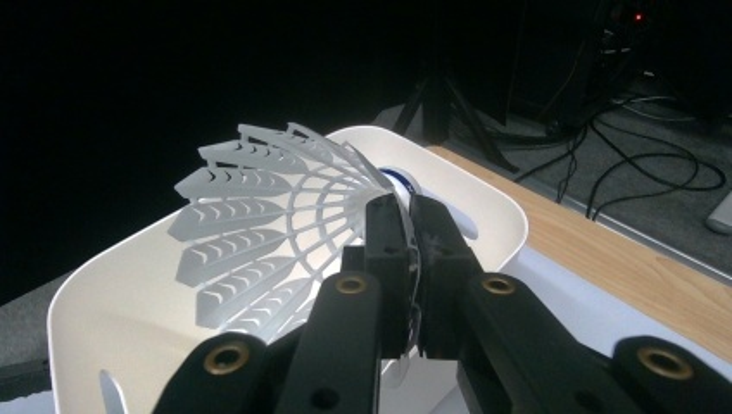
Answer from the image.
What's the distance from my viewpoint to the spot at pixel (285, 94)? It's 1.270 m away.
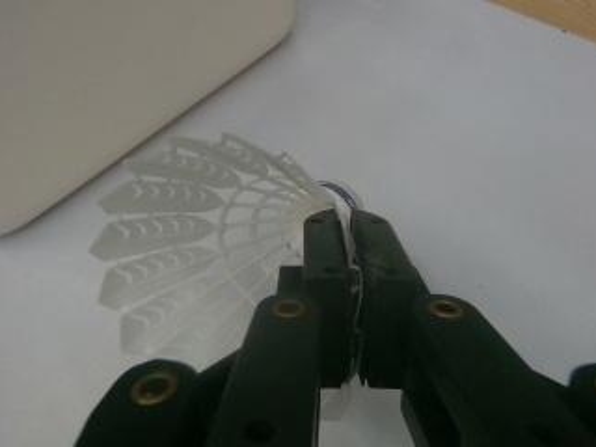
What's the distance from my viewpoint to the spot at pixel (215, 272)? It's 0.171 m away.
